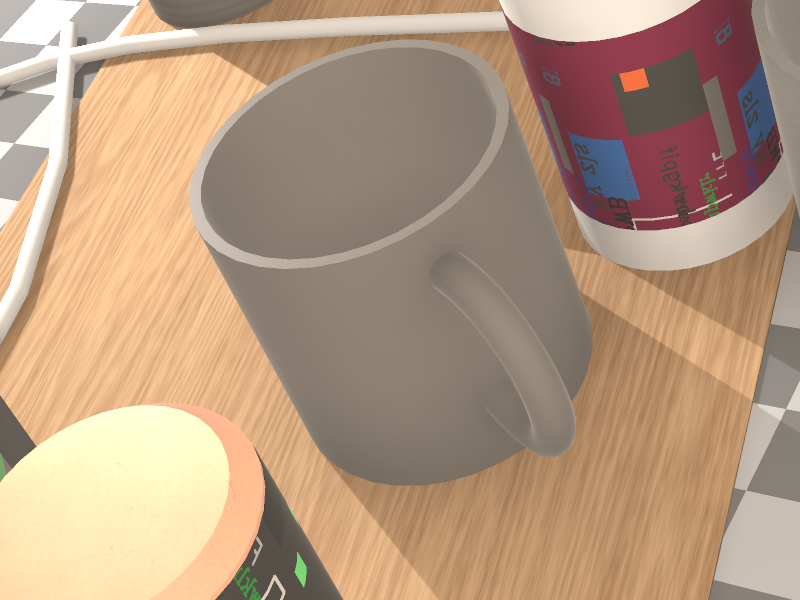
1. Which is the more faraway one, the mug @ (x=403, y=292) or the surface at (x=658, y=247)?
Looks like the surface at (x=658, y=247).
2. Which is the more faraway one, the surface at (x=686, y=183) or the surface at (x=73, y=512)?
Looks like the surface at (x=686, y=183).
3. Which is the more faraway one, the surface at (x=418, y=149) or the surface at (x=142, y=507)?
Looks like the surface at (x=418, y=149).
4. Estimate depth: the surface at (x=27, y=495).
I'd estimate 29.2 cm.
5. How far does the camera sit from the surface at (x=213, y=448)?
Close to 28.6 cm.
